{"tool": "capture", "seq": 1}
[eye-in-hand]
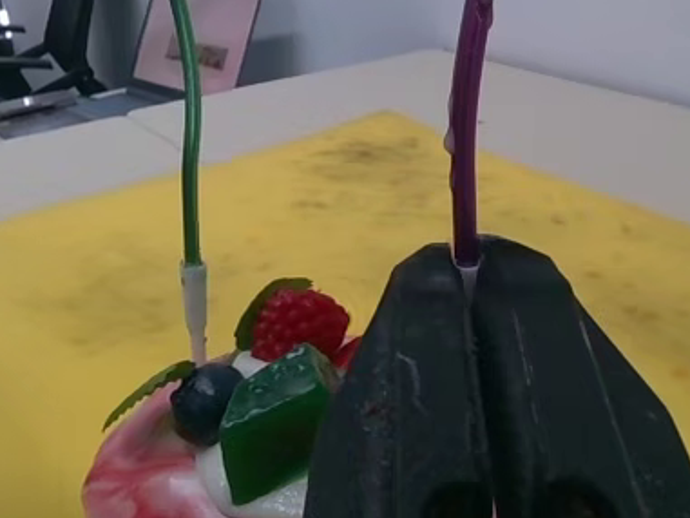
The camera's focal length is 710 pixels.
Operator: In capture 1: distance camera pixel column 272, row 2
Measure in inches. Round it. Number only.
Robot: 45
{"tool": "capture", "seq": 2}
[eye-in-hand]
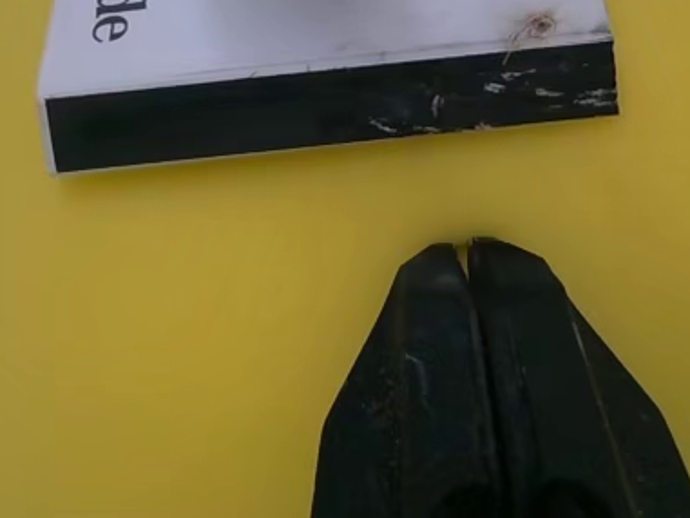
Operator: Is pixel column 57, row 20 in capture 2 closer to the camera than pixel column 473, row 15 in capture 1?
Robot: no
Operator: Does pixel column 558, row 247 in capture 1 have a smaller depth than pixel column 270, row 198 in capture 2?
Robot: no
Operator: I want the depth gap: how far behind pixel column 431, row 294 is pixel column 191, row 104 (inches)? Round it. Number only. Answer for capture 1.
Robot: 4
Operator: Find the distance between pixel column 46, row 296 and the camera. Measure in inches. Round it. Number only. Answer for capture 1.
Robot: 13
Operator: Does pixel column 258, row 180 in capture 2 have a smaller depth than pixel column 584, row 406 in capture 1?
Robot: no
